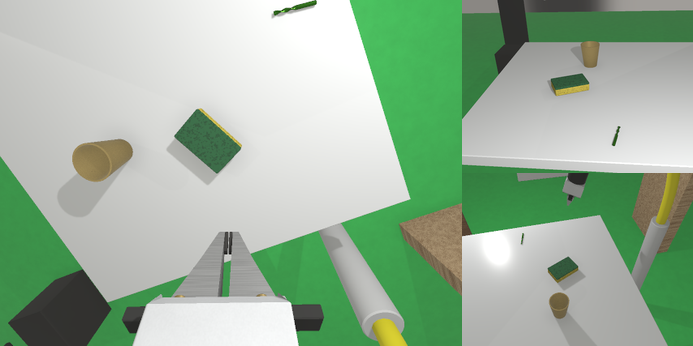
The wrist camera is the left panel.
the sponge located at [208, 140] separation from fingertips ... 260 millimeters.
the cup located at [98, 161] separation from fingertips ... 364 millimeters.
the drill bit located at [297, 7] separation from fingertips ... 362 millimeters.
